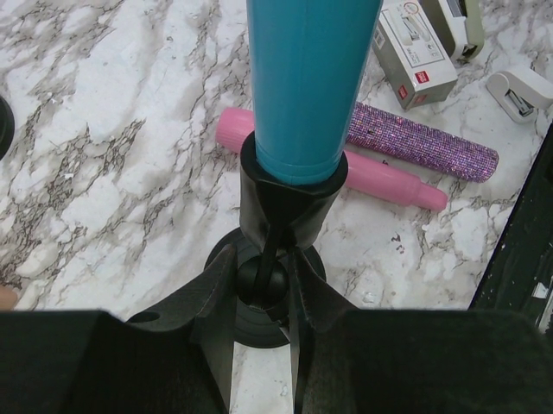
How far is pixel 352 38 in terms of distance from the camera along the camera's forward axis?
0.085m

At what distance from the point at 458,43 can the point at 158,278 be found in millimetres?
404

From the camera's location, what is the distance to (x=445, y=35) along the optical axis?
0.383 meters

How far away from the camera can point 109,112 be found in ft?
1.147

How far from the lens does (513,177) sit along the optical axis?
36.7cm

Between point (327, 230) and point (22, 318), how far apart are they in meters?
0.311

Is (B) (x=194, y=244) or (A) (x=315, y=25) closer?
(A) (x=315, y=25)

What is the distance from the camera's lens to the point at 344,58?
0.293 feet

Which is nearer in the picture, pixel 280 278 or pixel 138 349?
pixel 138 349

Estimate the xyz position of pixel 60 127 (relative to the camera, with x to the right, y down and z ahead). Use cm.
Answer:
(-22.4, -8.6, 34.2)

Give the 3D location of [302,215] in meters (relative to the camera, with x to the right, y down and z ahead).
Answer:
(0.009, 0.002, 0.131)

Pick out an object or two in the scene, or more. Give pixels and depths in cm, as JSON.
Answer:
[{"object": "white stapler", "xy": [518, 90], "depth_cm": 36.4}, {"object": "white-and-red box", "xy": [415, 52], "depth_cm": 35.7}]

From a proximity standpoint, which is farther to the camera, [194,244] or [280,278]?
[194,244]

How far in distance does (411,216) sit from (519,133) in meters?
0.172

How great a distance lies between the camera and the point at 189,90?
1.191 feet

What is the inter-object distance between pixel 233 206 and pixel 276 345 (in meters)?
0.135

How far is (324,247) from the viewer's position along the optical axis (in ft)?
1.088

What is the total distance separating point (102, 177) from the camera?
332 millimetres
